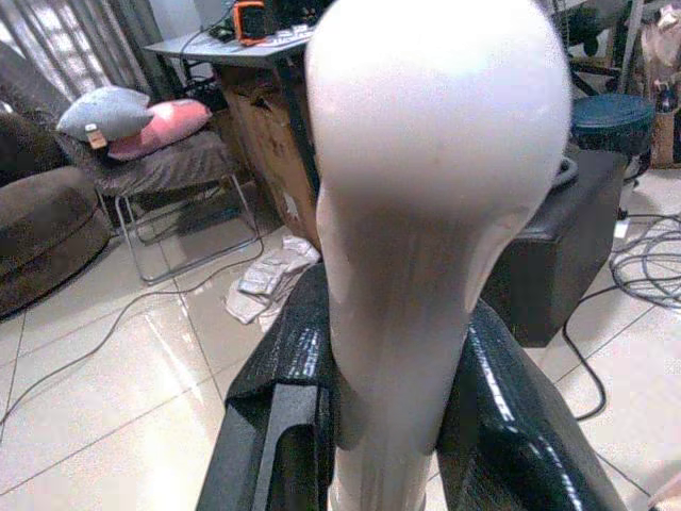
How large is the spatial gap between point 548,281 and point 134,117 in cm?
119.0

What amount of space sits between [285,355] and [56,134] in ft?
4.759

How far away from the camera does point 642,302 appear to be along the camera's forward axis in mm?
982

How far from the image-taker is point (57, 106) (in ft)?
4.163

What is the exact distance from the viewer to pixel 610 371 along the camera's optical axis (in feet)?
2.873

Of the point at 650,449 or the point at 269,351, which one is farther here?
the point at 650,449

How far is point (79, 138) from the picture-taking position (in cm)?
122.5

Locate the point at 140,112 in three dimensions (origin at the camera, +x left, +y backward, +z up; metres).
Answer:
(0.601, -1.280, 0.425)

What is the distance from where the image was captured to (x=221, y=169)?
1423 millimetres

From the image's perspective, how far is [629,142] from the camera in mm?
1099

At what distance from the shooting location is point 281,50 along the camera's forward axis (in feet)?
2.681

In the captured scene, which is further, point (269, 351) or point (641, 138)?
point (641, 138)

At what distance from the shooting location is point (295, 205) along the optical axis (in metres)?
1.309

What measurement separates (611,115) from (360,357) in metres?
1.319

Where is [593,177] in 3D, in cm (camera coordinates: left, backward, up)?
(-52.2, -90.4, 16.5)

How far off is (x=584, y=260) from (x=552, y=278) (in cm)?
16.3

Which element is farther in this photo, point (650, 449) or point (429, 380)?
point (650, 449)

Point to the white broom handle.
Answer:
(427, 214)
